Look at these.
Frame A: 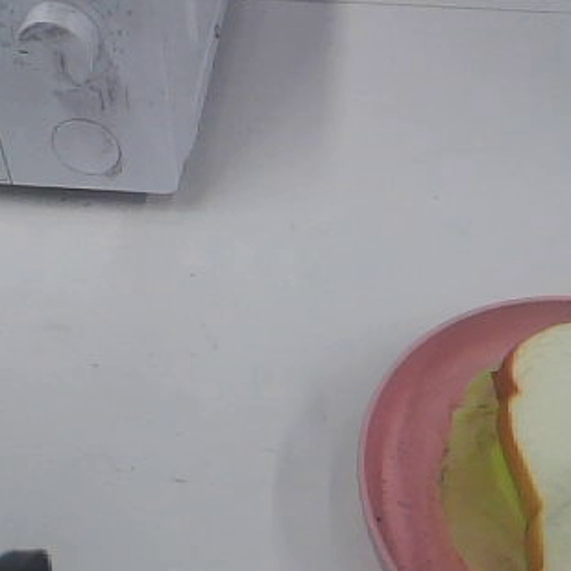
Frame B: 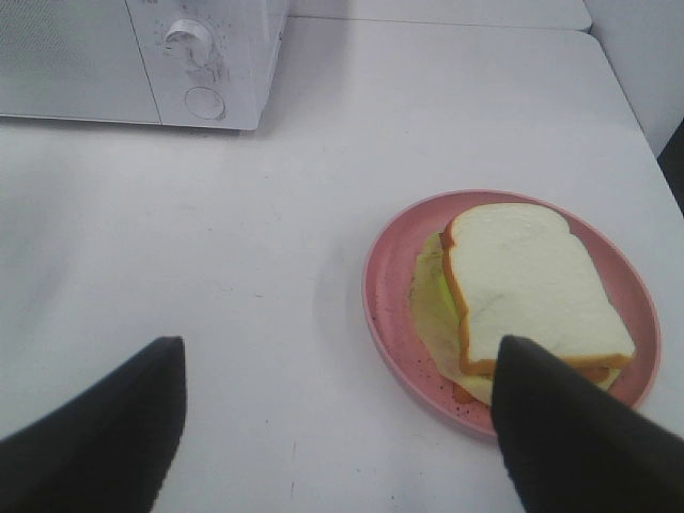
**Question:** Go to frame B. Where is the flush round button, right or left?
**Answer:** left

